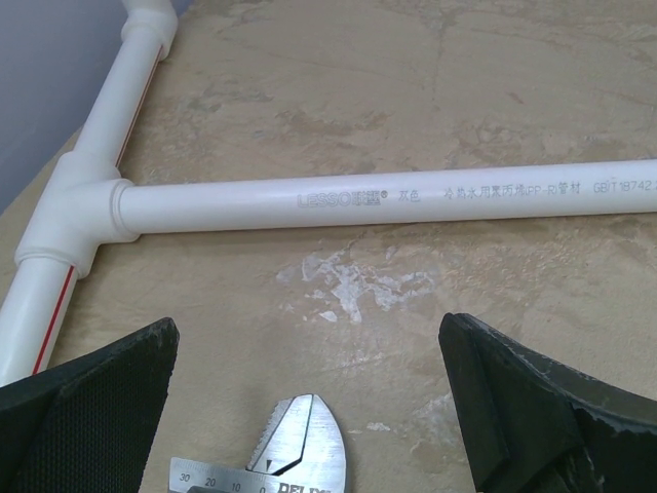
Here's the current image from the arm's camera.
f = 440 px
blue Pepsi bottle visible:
NO
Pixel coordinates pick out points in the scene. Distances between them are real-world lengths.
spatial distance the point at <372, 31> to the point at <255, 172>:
157 millimeters
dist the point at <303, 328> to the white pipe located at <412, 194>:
82 millimeters
